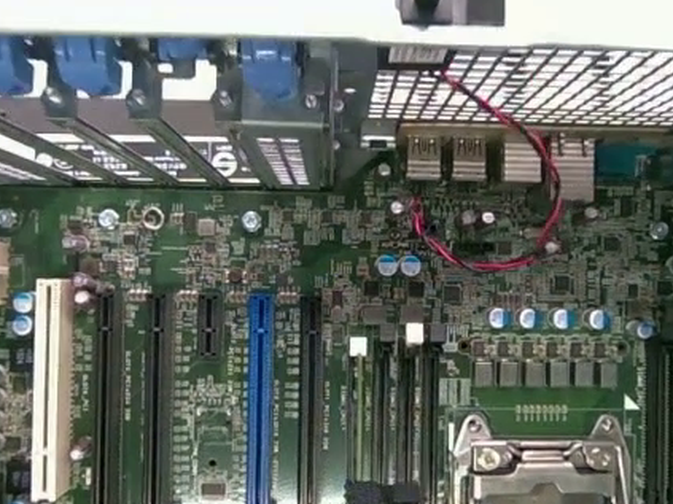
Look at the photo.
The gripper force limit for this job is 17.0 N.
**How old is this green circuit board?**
I can't tell how old the board is from the photo.

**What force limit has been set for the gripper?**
17.0 N

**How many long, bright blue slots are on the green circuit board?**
There is one long, bright blue slot on the board.

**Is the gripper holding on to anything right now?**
No, nothing can be seen held in a gripper in this photo.

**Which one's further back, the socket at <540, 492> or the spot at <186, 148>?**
the socket at <540, 492>

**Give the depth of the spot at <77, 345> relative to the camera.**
26.0 centimeters

